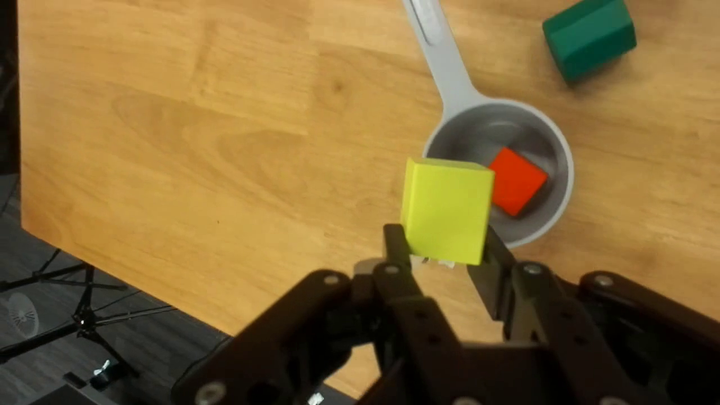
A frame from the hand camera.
Is the gray measuring cup at [554, 138] in excess of 12 cm from the lens? Yep
As seen in the photo, which lies farther from the camera: the spot at [443, 217] or the spot at [306, 89]? The spot at [306, 89]
What is the depth value of the spot at [562, 189]? (in centimeters) 23.6 cm
